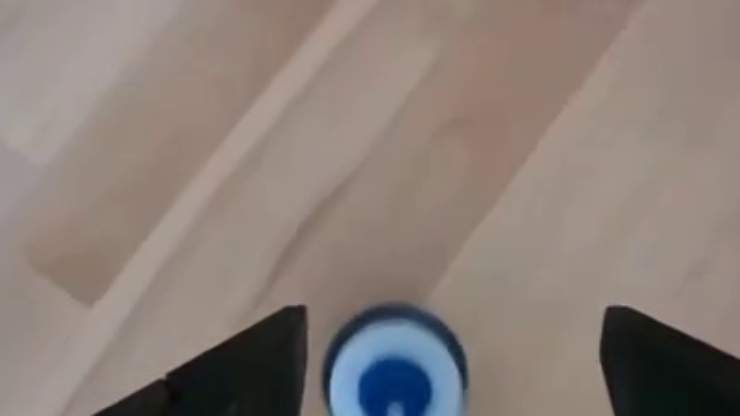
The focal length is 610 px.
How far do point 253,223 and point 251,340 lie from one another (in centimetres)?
12.8

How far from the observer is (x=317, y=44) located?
222mm

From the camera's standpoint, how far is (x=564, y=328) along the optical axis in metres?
0.205

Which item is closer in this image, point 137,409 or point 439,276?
point 137,409

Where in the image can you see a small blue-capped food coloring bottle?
[396, 385]

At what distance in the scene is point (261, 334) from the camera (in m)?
0.088

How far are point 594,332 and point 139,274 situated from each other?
0.158 meters

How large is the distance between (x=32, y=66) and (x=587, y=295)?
0.211 m

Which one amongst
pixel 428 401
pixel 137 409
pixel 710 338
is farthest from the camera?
pixel 710 338

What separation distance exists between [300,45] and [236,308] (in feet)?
0.314

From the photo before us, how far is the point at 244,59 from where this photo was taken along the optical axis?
221 millimetres

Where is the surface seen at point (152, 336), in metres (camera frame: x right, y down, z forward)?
(-0.072, 0.043, 0.203)

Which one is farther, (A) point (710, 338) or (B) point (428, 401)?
(A) point (710, 338)

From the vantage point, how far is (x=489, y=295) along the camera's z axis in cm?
20.7

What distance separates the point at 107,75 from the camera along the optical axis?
0.720 ft

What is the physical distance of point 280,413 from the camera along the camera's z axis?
9.0cm

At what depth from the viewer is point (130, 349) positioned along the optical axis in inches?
7.97

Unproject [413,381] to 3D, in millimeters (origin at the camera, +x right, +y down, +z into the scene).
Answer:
(8, 30, 105)
